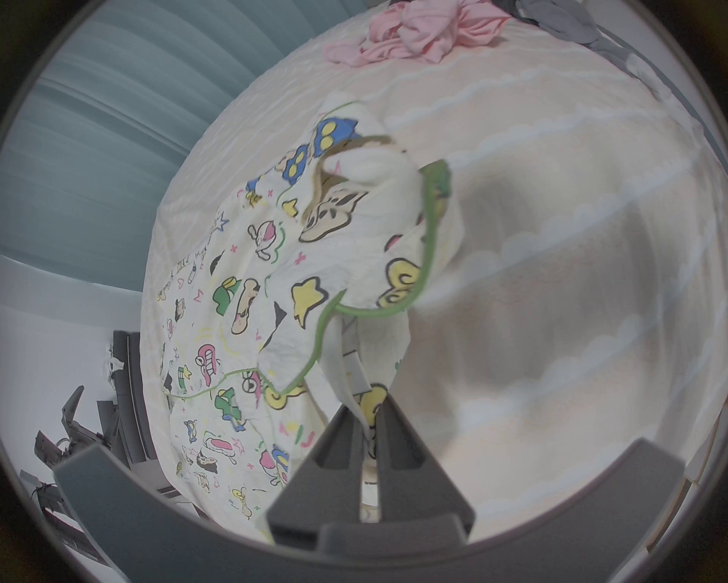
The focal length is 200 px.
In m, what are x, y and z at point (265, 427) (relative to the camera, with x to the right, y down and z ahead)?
(-0.084, 0.116, 0.136)

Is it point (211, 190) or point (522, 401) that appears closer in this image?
point (522, 401)

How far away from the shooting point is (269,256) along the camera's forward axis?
173 millimetres

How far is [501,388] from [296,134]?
331 millimetres

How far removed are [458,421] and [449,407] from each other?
1.1 cm

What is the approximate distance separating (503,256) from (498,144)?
9.0cm

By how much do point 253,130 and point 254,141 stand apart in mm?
60

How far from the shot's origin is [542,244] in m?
0.088

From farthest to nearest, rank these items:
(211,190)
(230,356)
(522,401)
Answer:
(211,190)
(230,356)
(522,401)

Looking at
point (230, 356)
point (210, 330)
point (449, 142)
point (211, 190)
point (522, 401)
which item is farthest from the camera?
point (211, 190)

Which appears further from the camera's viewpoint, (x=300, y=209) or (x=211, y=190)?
(x=211, y=190)

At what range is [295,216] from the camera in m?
0.142

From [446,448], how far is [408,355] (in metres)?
0.064

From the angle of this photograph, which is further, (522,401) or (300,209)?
(300,209)

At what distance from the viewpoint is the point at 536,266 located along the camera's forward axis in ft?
0.292

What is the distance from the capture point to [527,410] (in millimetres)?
79

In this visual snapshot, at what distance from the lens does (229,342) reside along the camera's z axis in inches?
6.76

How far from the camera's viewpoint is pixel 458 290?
0.107 meters

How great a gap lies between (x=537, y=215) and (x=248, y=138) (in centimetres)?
46.4

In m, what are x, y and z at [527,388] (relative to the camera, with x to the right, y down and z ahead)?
(0.091, 0.054, 0.082)

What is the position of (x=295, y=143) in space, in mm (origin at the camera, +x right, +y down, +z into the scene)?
(-86, -188, 205)

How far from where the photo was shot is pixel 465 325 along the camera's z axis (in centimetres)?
10.2

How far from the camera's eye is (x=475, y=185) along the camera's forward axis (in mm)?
109
